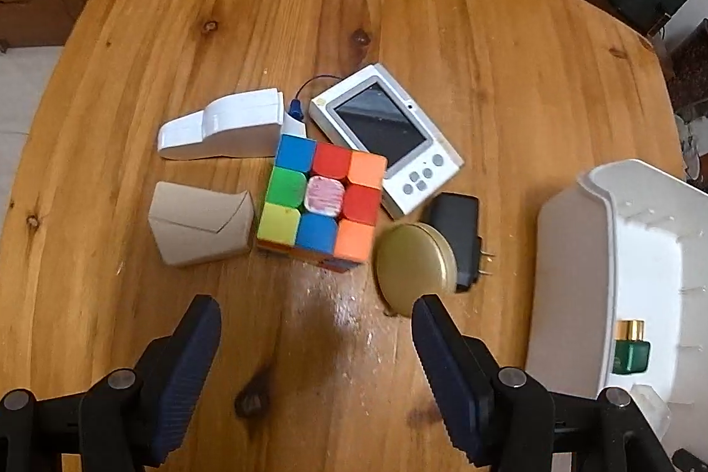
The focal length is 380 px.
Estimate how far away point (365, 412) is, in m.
0.21
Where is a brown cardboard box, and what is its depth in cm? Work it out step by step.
Position in the image: (201, 222)
Endpoints: (195, 264), (204, 188)
Size in the image = √((204 - 195)² + (264 - 188)²) = 77 px
Actual size ≈ 4.2 cm
Distance = focal length × actual size / size in the image = 380 × 4.2 / 77 = 20.7 cm
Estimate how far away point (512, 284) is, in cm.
23.7
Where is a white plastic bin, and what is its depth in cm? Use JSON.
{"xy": [572, 261], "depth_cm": 19.5}
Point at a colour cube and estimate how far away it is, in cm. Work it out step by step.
Position in the image: (322, 202)
Endpoints: (267, 191), (376, 217)
Size in the image = √((376 - 267)² + (217 - 191)²) = 112 px
Actual size ≈ 5.4 cm
Distance = focal length × actual size / size in the image = 380 × 5.4 / 112 = 18.3 cm
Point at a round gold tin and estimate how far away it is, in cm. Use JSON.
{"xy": [415, 264], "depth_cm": 19.2}
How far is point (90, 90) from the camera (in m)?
0.24
